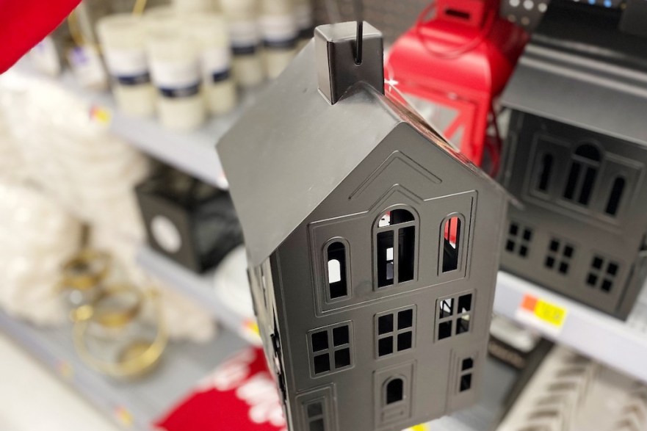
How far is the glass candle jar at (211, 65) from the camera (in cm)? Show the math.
Edge pixels: (205, 13), (227, 113)
Actual span: about 20.8 cm
Span in pixels = sqrt((227 - 205)^2 + (113 - 13)^2) = 102 px
Focal length: about 570 px
Distance from the camera = focal length * actual span / span in pixels = 570 * 20.8 / 102 = 116.2 cm
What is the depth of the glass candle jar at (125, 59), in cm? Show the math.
Edge pixels: (118, 14), (135, 115)
Actual span: about 20.7 cm
Span in pixels = sqrt((135 - 118)^2 + (115 - 14)^2) = 102 px
Distance from the camera = focal length * actual span / span in pixels = 570 * 20.7 / 102 = 115.7 cm
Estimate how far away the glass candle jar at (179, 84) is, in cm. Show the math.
Edge pixels: (169, 27), (184, 130)
Actual span: about 20.3 cm
Span in pixels = sqrt((184 - 169)^2 + (130 - 27)^2) = 104 px
Distance from the camera = focal length * actual span / span in pixels = 570 * 20.3 / 104 = 111.3 cm
